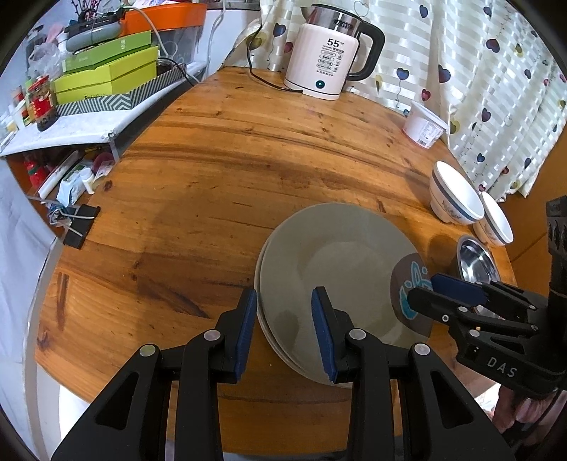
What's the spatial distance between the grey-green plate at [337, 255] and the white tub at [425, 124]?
454 millimetres
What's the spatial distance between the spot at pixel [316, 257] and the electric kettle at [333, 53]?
445 millimetres
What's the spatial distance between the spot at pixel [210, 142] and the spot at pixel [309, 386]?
283 millimetres
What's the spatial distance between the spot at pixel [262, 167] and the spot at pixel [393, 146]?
301 millimetres
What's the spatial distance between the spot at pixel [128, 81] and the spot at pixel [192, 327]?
456 millimetres
